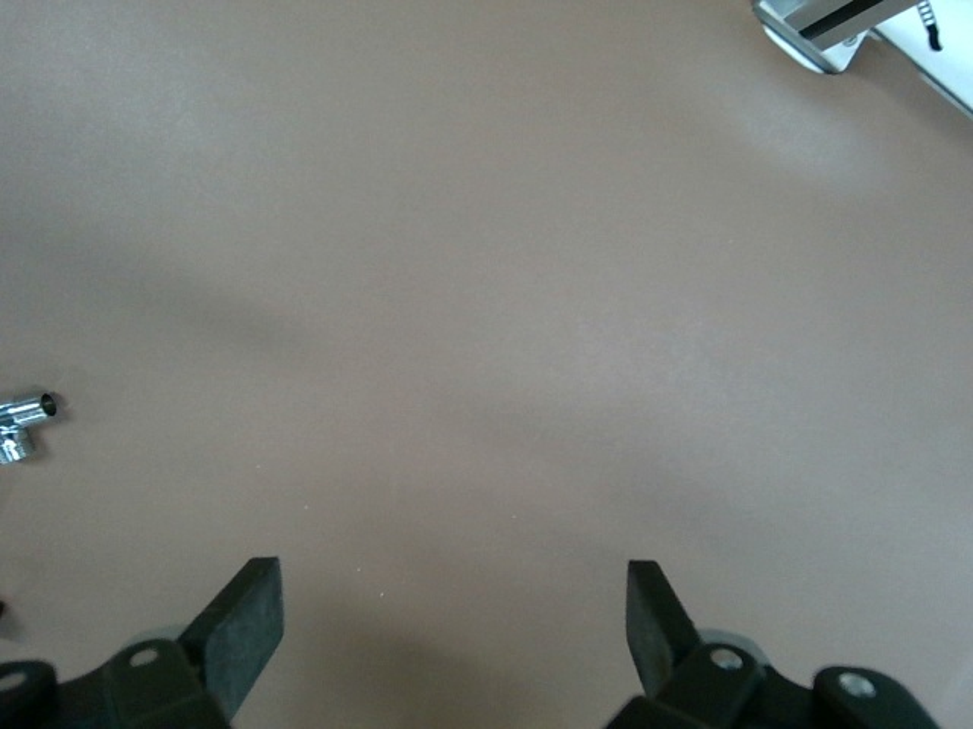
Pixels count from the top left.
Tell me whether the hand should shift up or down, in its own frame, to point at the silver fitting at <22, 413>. It's up.
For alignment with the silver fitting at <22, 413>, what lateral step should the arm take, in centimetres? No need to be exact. Best guess: 27 centimeters to the left.
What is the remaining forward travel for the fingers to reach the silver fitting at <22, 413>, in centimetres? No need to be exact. 19 centimeters forward.
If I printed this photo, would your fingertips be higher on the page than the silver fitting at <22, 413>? No.
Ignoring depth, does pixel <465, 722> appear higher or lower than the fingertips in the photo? In the photo, pixel <465, 722> appears lower than the fingertips.
